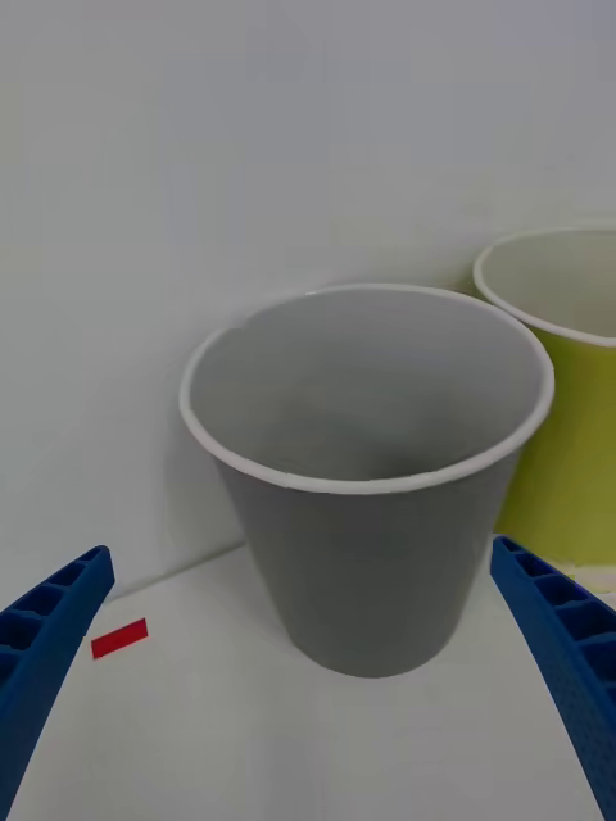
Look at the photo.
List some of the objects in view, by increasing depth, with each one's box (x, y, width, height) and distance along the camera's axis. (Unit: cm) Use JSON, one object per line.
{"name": "green paper cup", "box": [474, 228, 142, 360], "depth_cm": 38.9}
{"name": "red tape strip", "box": [91, 618, 58, 41], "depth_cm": 42.2}
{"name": "gray paper cup", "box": [180, 285, 373, 392], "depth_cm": 42.5}

